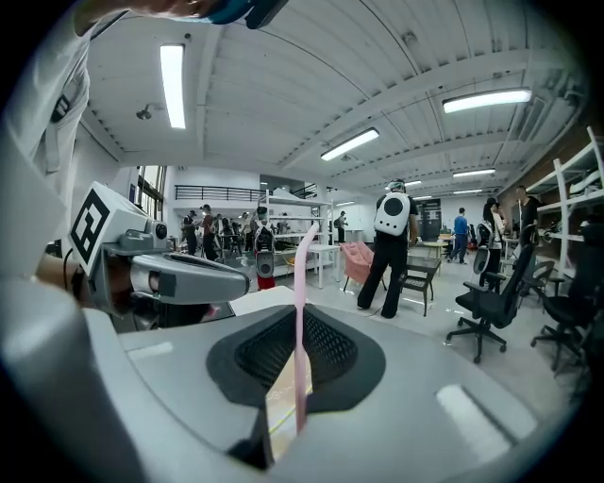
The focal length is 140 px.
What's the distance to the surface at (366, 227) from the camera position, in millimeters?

5400 mm.

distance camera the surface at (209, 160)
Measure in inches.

108.3 in.

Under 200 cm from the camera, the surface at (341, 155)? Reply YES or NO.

NO.

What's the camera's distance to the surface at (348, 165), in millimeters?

3791 mm.

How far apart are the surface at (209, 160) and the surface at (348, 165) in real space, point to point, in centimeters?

367.3 cm.

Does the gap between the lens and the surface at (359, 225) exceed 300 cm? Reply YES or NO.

YES.

